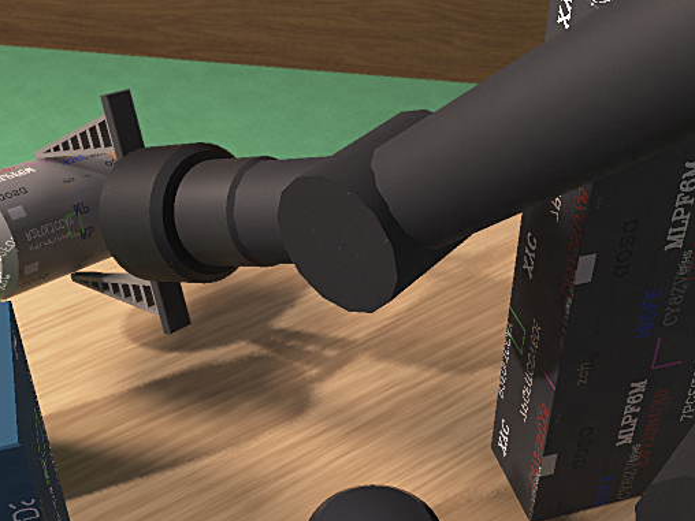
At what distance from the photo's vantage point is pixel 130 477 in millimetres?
566

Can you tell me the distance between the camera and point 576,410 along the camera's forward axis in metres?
0.490

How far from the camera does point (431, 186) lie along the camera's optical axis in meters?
0.368

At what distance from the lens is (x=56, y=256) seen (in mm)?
566

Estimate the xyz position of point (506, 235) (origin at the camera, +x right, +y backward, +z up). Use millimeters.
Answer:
(119, -745, 18)

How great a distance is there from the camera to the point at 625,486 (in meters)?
0.543

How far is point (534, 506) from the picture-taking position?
52.9 centimetres

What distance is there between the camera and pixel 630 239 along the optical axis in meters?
0.429

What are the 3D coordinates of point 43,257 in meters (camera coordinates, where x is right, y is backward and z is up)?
(-0.166, -0.559, 0.001)

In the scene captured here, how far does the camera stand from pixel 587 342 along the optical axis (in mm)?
461

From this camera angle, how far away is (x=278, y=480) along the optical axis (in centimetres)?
56.4
